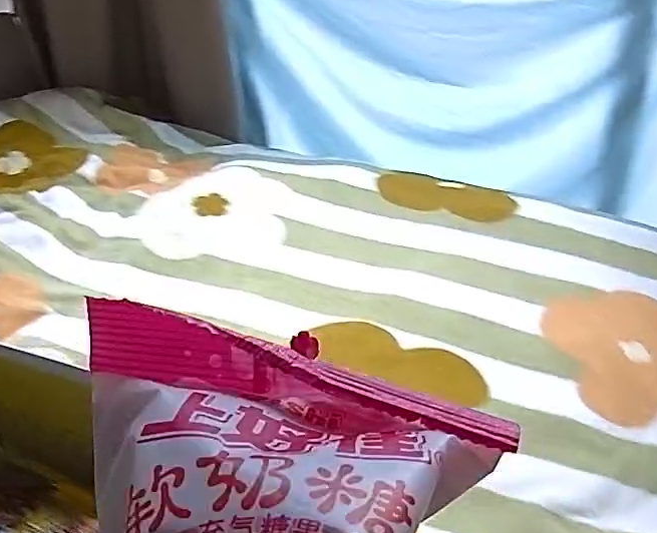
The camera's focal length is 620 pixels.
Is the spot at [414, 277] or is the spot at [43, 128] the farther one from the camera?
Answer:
spot at [43, 128]
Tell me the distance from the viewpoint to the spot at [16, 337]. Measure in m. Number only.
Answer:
0.762
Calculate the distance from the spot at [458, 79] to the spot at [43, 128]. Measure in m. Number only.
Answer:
0.879
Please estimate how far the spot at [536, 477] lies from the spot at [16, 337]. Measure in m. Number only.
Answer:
0.684
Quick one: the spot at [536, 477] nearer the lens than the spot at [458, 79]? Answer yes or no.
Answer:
yes
